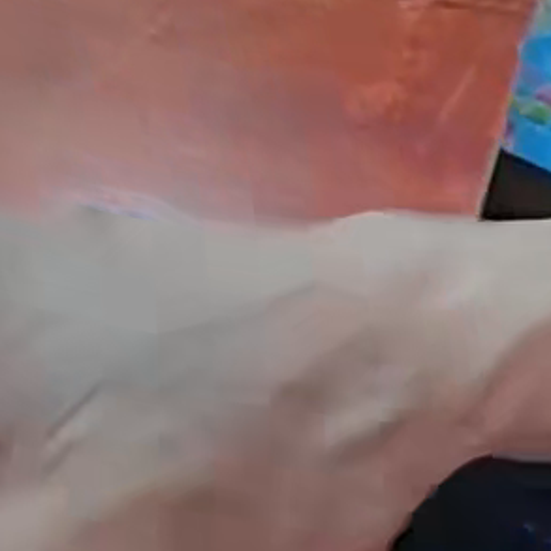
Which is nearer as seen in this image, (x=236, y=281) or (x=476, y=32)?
(x=236, y=281)

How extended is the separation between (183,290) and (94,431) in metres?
0.025

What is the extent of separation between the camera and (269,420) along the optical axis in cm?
14.1

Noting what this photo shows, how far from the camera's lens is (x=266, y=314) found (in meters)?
0.151

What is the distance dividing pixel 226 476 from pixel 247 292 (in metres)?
0.028

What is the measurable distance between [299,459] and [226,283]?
1.04 inches

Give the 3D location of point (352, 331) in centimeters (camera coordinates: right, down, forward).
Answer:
(1.1, 0.8, 15.6)

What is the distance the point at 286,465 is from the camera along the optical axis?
0.459 ft

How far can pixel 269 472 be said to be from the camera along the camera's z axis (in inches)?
5.45

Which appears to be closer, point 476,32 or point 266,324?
point 266,324

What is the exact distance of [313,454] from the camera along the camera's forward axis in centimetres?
14.2

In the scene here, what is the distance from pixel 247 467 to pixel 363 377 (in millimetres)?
24

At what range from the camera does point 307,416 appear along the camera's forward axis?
0.472 ft

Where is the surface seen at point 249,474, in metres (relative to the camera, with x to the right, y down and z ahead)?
(-0.003, 0.025, 0.137)

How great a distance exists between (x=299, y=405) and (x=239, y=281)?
2.0 cm

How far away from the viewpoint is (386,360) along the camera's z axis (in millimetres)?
156

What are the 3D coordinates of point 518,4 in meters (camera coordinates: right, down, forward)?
(0.090, -0.100, 0.405)

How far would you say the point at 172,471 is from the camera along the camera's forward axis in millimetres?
132

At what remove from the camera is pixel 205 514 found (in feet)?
0.438
